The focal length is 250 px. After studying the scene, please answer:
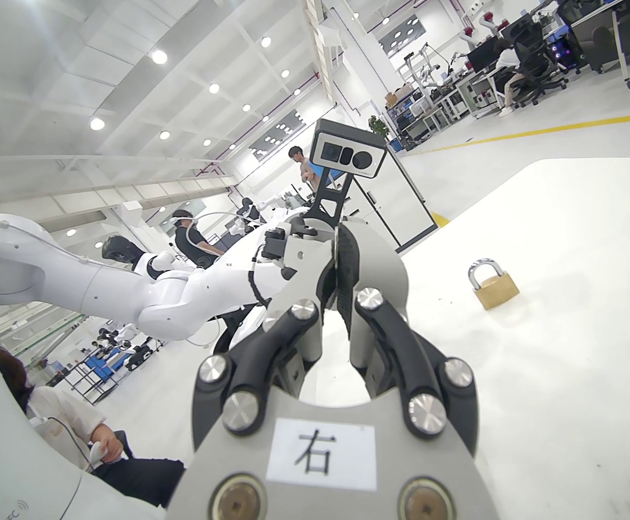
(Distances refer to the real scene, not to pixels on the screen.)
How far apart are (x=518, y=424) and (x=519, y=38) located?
16.360 ft

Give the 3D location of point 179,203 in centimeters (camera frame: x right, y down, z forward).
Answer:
(-331.6, -140.7, 609.2)

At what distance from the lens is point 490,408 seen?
220 mm

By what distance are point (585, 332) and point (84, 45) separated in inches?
170.14

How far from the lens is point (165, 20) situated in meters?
2.66

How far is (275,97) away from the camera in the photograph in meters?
5.79

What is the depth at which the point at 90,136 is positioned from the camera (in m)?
3.61

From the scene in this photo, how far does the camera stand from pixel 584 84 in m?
2.36

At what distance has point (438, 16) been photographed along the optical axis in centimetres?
488.6

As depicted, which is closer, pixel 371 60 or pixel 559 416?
pixel 559 416

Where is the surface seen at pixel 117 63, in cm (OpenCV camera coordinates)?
(-252.4, -248.0, 283.1)

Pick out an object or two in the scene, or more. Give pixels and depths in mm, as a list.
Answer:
- lock (493, 286): 292 mm

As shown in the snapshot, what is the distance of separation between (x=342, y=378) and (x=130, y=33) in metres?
4.23

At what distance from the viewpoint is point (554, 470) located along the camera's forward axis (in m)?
0.16

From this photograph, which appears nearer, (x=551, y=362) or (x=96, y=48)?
(x=551, y=362)

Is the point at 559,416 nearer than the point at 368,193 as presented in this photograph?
Yes

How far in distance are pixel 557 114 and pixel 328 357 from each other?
11.593 feet

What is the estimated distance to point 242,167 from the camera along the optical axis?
6.36 m
